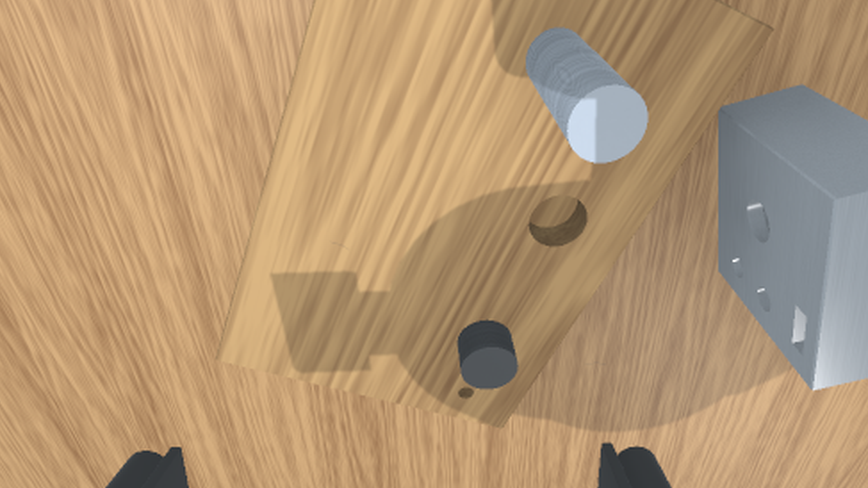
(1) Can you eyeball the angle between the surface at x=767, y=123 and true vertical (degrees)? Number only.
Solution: 0
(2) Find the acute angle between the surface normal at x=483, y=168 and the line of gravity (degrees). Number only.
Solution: 0
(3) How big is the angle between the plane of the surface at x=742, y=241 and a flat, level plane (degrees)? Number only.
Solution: 90
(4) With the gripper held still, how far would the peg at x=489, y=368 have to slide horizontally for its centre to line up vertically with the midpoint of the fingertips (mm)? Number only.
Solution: 51
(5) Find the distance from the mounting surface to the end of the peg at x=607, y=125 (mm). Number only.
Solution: 45
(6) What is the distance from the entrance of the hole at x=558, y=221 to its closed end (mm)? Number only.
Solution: 12
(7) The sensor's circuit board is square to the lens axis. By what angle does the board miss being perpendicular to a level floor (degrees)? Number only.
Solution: 58
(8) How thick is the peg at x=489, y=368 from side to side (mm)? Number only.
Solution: 19
